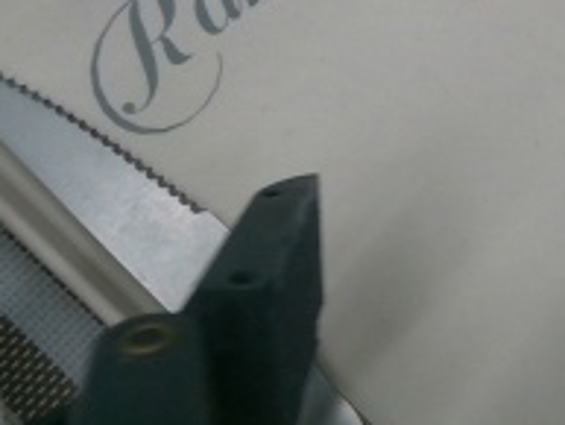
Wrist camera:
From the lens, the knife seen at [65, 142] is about 5.9 in away.
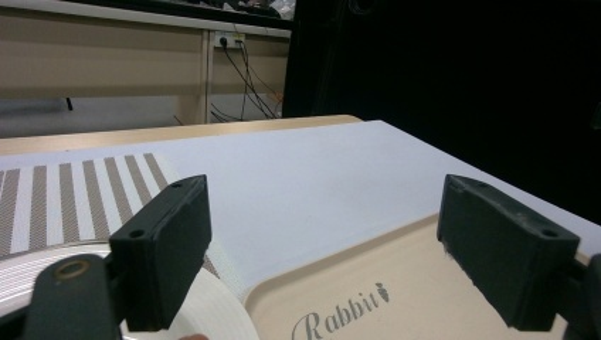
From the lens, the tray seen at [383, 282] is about 11.0 in away.
